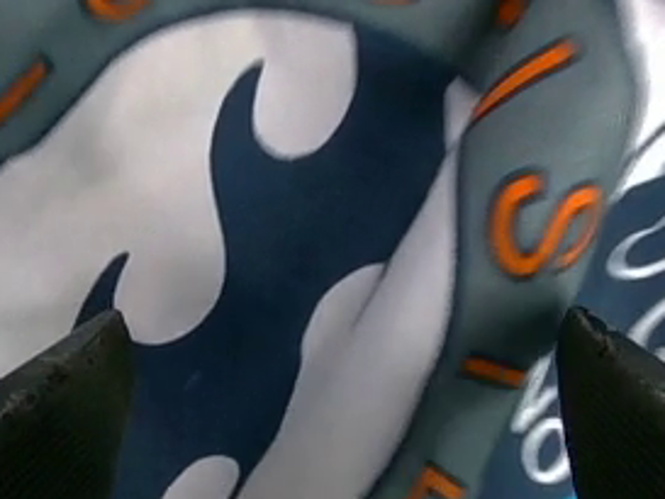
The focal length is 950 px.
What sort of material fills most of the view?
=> Printed, folded fabric
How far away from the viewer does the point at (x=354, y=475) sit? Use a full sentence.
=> The camera is separated from the point at (x=354, y=475) by 14 cm.
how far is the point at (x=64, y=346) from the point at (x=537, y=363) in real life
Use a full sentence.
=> distance from the point at (x=537, y=363) to the point at (x=64, y=346) is roughly 7 cm
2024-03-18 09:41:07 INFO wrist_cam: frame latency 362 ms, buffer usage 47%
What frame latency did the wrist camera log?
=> The logged frame latency was 362 ms.
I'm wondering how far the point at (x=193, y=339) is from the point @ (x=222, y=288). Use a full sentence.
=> The distance of the point @ (x=222, y=288) from the point at (x=193, y=339) is about 1 cm.
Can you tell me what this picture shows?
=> It is a close-up of rumpled fabric with a navy and white flame-like design, a grey band with orange lettering, and the dark tips of a gripper at the lower edges.
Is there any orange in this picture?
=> Yes, there is.
